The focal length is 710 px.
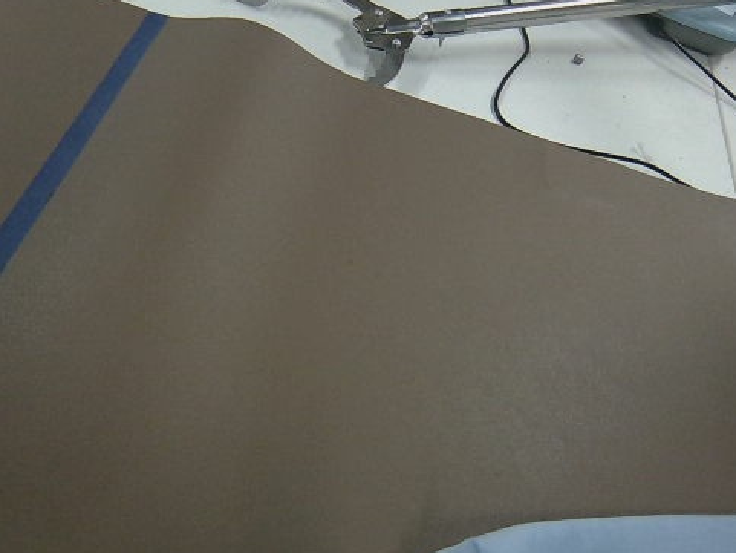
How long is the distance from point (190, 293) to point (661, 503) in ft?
0.607

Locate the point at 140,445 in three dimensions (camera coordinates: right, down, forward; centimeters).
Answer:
(-7.1, 5.3, 21.7)

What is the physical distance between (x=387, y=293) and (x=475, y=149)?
10.4cm

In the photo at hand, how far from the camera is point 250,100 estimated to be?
327mm

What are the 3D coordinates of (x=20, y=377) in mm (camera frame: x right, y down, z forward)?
(-110, 32, 220)

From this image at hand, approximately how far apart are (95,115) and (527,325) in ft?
0.648

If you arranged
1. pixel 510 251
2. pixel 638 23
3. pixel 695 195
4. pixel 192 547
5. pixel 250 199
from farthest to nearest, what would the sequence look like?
pixel 638 23 → pixel 695 195 → pixel 510 251 → pixel 250 199 → pixel 192 547

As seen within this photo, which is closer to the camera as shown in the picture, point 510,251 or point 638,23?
point 510,251

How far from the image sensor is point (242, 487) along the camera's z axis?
0.714 ft

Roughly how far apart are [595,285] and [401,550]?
0.152 meters

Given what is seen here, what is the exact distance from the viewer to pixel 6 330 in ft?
0.751

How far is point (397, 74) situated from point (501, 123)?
0.086 meters

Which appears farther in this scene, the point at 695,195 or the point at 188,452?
the point at 695,195

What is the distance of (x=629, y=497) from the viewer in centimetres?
25.2

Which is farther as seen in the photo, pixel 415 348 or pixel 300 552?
pixel 415 348

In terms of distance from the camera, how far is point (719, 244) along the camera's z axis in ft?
1.149

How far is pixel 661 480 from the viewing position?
26.0 centimetres

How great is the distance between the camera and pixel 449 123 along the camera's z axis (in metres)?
0.354

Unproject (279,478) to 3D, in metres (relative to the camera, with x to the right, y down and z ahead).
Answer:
(-0.028, 0.064, 0.222)

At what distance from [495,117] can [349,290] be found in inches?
12.24

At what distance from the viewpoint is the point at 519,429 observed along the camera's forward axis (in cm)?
25.7

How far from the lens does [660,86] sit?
0.627m

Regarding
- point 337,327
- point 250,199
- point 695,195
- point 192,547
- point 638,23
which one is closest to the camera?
point 192,547
